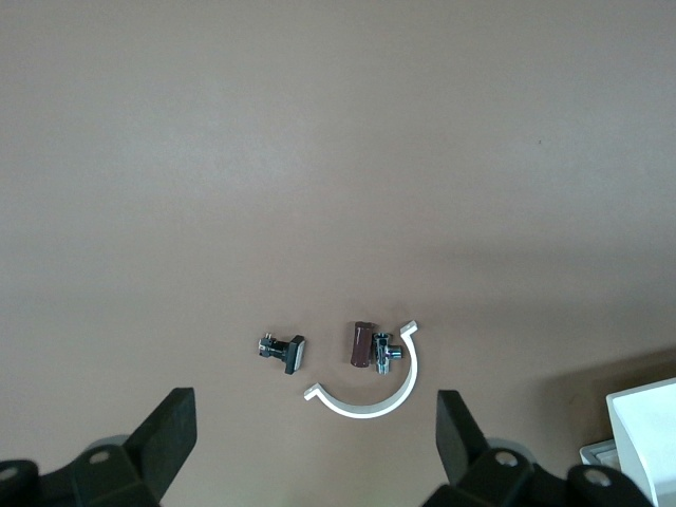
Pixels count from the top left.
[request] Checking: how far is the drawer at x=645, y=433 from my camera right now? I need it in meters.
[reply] About 0.526 m.
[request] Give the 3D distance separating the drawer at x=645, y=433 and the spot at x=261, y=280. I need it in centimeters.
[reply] About 55.4 cm.
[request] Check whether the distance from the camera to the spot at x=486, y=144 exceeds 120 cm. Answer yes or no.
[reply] No.
